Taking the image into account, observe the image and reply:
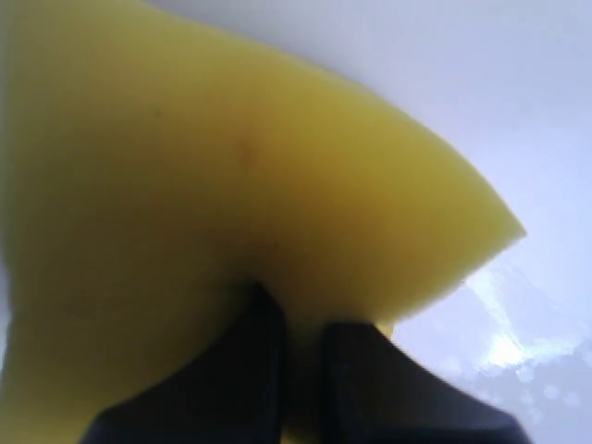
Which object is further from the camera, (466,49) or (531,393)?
(531,393)

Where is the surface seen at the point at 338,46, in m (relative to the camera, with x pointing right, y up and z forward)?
(0.012, 0.043, 0.126)

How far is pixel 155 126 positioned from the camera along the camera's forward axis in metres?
0.112

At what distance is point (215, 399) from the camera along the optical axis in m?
0.061

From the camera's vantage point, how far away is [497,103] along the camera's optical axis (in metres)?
0.135

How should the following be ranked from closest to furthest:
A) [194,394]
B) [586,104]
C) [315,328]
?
[194,394]
[315,328]
[586,104]

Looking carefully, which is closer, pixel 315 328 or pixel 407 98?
pixel 315 328

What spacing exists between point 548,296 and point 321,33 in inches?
4.50

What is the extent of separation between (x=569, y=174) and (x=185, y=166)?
0.384 ft

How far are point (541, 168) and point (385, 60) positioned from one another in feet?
0.198

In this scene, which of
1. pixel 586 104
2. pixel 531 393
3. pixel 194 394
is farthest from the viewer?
pixel 531 393

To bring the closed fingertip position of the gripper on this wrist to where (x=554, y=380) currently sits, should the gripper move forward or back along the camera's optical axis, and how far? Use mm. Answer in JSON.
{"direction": "forward", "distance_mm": 46}

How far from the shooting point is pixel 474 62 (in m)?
0.131

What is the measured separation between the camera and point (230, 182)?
11.6cm

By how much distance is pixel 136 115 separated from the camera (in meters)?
0.111

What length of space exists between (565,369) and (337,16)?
14.5 cm

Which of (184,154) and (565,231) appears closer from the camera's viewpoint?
(184,154)

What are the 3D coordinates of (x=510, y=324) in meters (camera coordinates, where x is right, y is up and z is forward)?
(0.074, -0.041, 0.157)

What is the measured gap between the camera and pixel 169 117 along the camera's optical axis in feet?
0.367

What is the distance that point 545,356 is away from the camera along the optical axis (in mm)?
162

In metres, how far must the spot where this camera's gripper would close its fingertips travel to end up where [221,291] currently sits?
0.024

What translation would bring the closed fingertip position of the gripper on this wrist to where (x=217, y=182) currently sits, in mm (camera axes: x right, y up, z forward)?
(-21, 39, -4)

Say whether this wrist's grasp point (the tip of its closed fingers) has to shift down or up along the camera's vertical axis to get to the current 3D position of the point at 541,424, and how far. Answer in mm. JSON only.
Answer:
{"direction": "down", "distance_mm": 49}

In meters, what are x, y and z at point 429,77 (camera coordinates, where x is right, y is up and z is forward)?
(0.039, 0.036, 0.131)

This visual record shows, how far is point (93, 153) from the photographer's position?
0.367 feet

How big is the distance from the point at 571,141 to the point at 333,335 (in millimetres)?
105
